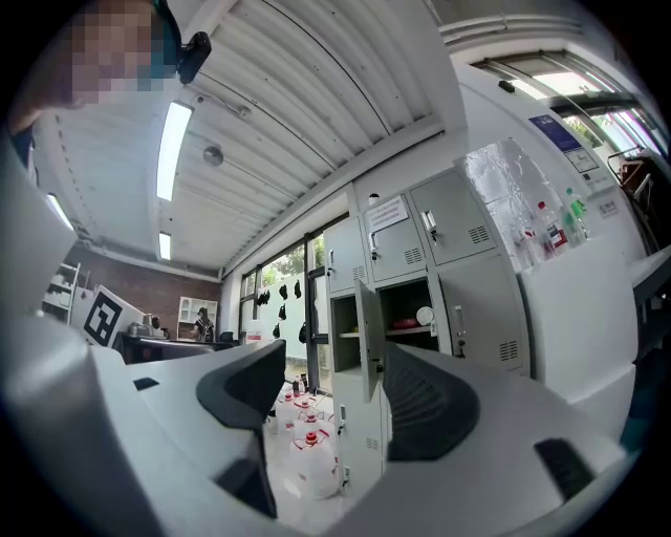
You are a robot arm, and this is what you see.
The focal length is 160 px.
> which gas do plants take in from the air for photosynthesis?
carbon dioxide
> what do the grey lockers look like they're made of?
painted metal
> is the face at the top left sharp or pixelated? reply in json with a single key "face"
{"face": "pixelated"}
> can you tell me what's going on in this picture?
it's a fisheye view of a workshop-like room with grey lockers, some clear jugs with red caps on the floor, plastic bottles on a ledge, and part of a person with a blurred face at the top left.
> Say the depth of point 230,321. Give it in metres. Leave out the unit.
3.31
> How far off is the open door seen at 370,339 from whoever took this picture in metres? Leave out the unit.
0.52
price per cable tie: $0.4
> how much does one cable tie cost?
$0.4
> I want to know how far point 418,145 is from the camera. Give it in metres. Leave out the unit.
1.22
